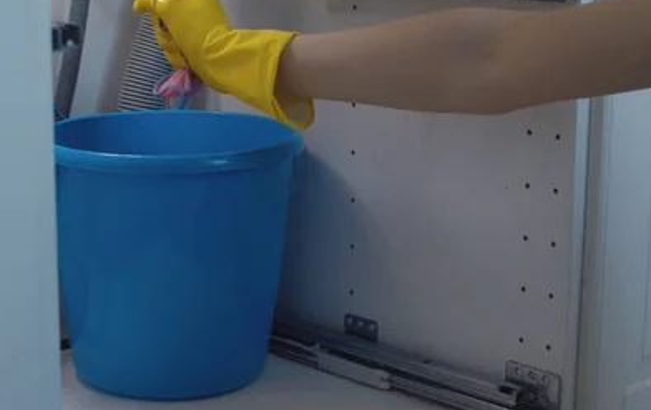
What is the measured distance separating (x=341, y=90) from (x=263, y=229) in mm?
335

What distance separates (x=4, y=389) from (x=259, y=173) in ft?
2.11

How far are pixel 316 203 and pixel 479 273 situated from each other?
0.95 ft

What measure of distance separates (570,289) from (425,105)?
0.35 m

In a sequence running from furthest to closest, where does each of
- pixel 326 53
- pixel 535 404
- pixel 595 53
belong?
pixel 535 404 → pixel 326 53 → pixel 595 53

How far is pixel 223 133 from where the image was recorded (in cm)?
165

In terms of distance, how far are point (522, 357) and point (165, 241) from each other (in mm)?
456

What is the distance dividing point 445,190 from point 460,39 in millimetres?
379

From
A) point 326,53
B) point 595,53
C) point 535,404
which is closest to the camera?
point 595,53

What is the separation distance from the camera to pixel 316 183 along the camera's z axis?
1.68 metres

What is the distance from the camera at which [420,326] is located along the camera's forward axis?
5.15 feet

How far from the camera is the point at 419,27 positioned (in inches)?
46.6

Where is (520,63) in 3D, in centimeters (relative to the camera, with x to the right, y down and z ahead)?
(18, -13, 111)

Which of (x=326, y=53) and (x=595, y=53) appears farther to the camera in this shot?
(x=326, y=53)

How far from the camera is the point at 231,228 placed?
4.82 feet

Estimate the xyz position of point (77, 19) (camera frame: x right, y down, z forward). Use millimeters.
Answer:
(-357, -268, 1695)

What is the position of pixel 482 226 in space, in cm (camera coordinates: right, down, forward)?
(19, 3, 148)

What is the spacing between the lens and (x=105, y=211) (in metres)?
1.44

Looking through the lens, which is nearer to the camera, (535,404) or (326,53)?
(326,53)

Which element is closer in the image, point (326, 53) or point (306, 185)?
point (326, 53)

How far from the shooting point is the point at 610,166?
55.4 inches

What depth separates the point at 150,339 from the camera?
4.87ft

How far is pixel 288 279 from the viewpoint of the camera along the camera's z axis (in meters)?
1.75
